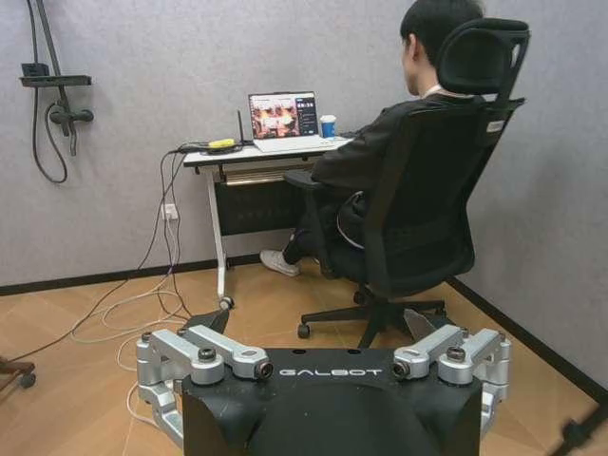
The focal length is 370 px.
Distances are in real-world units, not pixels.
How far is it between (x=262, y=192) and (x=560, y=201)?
132.6 cm

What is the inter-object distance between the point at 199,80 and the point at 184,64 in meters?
0.105

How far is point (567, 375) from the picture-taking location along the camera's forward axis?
1309 mm

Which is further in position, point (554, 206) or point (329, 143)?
point (329, 143)

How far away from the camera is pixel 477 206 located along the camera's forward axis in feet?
5.512

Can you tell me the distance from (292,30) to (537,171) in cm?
139.0

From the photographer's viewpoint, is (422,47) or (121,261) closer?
(422,47)

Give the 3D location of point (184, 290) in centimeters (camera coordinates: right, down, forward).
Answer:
(-63.9, 32.9, 205.1)

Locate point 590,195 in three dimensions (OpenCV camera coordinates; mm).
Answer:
(904, -111, 1155)

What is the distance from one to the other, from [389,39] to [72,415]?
2291mm

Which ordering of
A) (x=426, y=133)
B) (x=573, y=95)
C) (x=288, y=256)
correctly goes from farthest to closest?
(x=288, y=256) → (x=573, y=95) → (x=426, y=133)

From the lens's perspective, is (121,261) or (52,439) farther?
(121,261)

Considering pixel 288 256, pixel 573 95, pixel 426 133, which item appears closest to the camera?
pixel 426 133

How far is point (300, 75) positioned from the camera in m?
2.053

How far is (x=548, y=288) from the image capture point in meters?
1.354

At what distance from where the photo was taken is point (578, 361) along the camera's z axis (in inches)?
50.06

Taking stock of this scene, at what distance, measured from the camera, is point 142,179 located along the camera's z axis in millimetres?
2056

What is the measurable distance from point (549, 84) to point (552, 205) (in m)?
0.411

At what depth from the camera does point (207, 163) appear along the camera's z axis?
159.1 centimetres

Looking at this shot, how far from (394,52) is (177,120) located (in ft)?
4.192

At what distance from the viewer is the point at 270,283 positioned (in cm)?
208.0

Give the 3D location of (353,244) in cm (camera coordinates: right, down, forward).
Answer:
(18.6, 4.9, 130.6)

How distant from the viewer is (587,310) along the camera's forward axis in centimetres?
121.3
